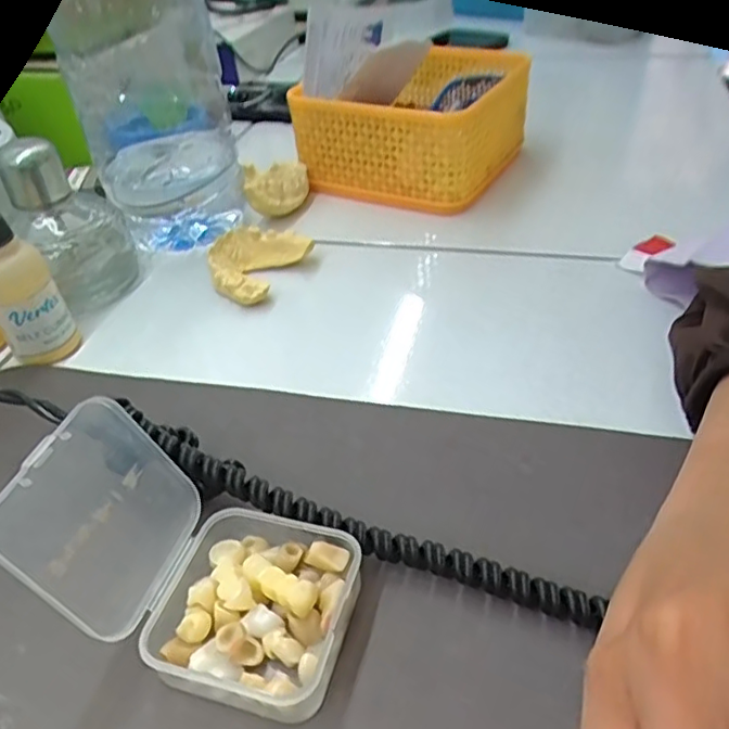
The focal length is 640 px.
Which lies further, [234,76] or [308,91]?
[234,76]

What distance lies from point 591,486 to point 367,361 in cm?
17.9

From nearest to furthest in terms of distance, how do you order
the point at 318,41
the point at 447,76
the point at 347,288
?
the point at 347,288, the point at 318,41, the point at 447,76

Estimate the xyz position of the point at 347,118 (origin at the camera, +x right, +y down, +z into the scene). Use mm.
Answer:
(-10, -153, 398)

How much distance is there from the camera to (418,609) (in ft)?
0.66

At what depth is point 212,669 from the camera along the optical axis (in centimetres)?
18.6

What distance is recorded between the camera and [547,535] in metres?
0.22

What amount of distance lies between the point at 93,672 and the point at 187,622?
0.03 m

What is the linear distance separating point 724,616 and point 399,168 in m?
0.34

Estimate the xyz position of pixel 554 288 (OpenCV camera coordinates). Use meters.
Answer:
(0.101, -0.040, 0.338)

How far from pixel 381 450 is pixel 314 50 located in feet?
0.95

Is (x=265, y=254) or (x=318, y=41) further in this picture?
(x=318, y=41)

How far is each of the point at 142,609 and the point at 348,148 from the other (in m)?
0.31

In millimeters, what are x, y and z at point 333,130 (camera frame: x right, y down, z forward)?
(-20, -149, 409)

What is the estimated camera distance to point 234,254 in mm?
371

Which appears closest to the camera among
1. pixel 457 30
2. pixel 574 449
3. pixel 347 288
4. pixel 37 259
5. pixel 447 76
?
pixel 574 449

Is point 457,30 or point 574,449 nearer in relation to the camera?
point 574,449

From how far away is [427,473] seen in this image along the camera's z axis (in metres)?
0.24

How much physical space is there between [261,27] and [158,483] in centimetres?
59.2

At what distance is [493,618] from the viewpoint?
0.20 meters

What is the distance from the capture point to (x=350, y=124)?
1.308 feet

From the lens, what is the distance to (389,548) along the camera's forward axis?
0.21m

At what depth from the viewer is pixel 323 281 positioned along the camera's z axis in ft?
1.22
